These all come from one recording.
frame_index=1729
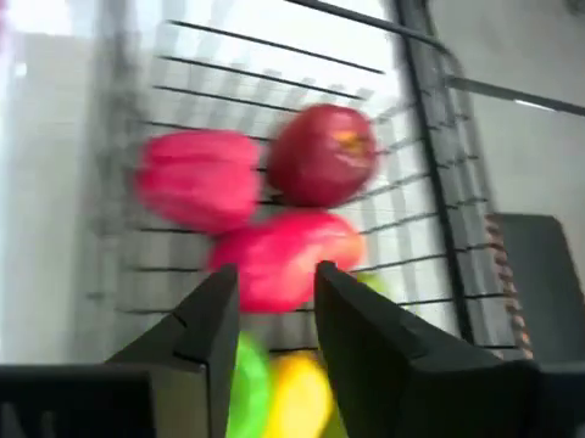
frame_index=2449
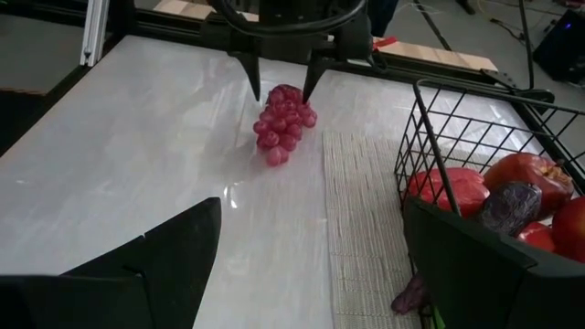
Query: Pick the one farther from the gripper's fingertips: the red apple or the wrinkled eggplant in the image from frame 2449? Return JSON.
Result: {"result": "red apple"}
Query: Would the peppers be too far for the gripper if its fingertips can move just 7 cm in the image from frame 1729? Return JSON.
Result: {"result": true}
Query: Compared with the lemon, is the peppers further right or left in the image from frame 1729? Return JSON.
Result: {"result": "left"}
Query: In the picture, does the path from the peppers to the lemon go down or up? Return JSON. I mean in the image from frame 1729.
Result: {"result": "down"}
